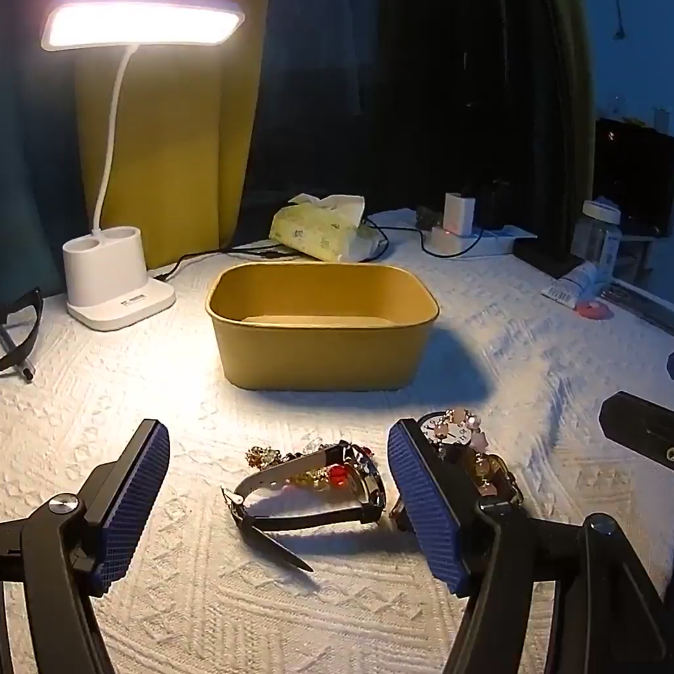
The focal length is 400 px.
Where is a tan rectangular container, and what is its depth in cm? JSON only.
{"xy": [292, 305], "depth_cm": 36.1}
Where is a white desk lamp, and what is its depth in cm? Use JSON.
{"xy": [111, 290], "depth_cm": 38.5}
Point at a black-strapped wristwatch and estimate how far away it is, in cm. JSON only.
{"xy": [365, 478], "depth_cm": 17.9}
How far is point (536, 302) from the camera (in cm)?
40.0
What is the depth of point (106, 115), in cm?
37.6
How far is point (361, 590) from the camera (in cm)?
14.5
